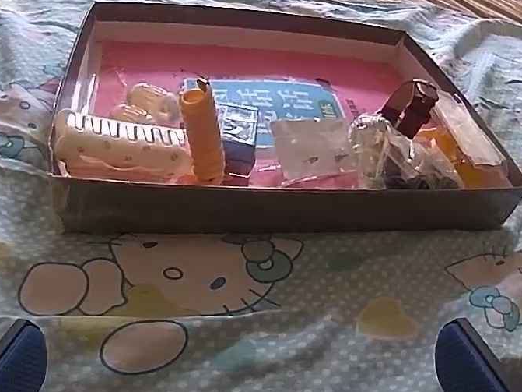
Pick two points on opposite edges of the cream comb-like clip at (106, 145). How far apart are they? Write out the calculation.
Real size ≈ 7.5 cm
Edges: (51, 141), (190, 153)
Apparent size = √((190 - 51)² + (153 - 141)²) = 140 px
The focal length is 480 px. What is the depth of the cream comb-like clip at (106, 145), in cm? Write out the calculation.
Distance from the camera = focal length × real size / apparent size = 480 × 7.5 / 140 = 25.7 cm
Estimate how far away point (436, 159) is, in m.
0.277
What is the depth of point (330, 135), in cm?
31.0
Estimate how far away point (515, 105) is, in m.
0.440
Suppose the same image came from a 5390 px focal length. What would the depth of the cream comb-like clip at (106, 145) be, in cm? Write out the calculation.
Distance from the camera = focal length × real size / apparent size = 5390 × 7.5 / 140 = 288.8 cm
